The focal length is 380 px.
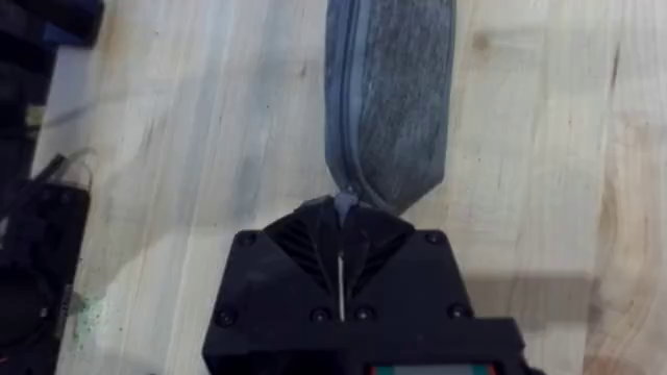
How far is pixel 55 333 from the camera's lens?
31.0 cm

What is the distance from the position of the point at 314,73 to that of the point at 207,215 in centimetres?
13.7

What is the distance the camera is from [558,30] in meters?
0.255

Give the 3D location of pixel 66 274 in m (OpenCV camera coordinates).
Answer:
(-0.223, 0.076, 0.312)

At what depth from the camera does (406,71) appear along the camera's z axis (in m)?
0.208

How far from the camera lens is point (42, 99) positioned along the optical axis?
1.176 feet

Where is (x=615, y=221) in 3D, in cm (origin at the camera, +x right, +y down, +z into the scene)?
(17.2, 2.4, 23.6)

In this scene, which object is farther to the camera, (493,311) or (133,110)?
(133,110)

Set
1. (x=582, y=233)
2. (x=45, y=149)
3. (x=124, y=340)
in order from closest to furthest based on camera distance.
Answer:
(x=582, y=233) → (x=124, y=340) → (x=45, y=149)

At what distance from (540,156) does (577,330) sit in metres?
0.111

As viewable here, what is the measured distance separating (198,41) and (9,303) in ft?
0.807

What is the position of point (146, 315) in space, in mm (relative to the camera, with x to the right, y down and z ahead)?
(-151, 105, 300)

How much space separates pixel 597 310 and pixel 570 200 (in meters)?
0.069

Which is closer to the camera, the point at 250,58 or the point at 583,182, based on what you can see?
the point at 583,182

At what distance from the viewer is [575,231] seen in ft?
0.789

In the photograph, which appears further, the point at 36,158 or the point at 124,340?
the point at 36,158

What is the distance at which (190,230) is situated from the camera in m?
0.300

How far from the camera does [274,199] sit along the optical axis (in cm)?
28.7

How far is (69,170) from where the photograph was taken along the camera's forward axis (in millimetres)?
330

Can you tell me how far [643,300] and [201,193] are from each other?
306 mm

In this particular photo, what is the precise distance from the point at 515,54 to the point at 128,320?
35.2 cm

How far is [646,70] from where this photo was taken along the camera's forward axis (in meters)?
0.241

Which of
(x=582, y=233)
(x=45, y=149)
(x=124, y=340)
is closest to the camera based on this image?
(x=582, y=233)
